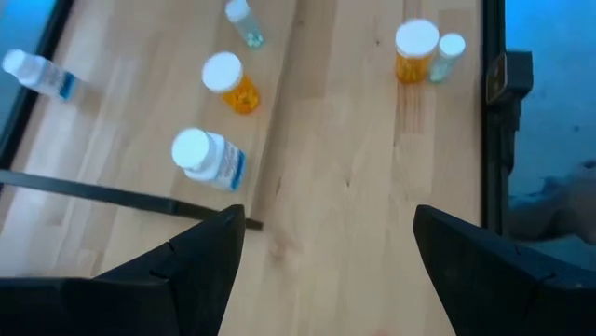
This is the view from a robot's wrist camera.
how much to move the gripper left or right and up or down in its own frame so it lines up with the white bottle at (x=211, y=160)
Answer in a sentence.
Move the gripper 9.6 cm left and 3.4 cm down.
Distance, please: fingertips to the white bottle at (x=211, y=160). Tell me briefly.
approx 20.7 cm
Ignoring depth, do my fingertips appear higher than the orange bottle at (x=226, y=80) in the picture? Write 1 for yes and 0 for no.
0.
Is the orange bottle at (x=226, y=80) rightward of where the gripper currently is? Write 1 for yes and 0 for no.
0
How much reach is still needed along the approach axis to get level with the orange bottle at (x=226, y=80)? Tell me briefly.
Still 23.2 cm.
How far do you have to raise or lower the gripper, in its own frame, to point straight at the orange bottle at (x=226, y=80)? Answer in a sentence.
Move the gripper 3.7 cm up.
